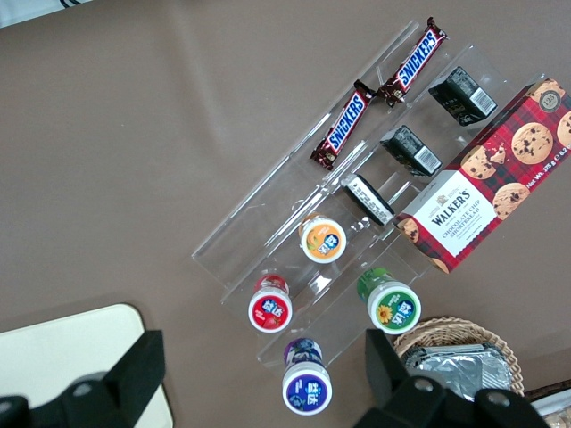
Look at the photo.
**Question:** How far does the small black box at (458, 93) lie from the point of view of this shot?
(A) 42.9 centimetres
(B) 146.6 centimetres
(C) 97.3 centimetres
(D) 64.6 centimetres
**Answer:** A

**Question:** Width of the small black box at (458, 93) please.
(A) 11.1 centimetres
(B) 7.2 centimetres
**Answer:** B

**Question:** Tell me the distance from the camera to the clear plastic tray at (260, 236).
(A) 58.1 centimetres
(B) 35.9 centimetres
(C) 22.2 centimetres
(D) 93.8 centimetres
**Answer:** A

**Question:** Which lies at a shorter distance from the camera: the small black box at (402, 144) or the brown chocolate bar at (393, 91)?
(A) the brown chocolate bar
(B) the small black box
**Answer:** B

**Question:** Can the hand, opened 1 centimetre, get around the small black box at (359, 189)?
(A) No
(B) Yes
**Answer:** A

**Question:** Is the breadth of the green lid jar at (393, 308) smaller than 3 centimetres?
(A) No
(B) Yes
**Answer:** A

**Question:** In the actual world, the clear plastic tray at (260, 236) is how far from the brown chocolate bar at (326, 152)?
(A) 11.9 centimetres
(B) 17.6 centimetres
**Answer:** B

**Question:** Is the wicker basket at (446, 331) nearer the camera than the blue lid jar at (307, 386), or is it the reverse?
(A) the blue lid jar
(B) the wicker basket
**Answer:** A

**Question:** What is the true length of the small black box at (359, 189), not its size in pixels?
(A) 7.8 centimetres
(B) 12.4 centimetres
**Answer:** A

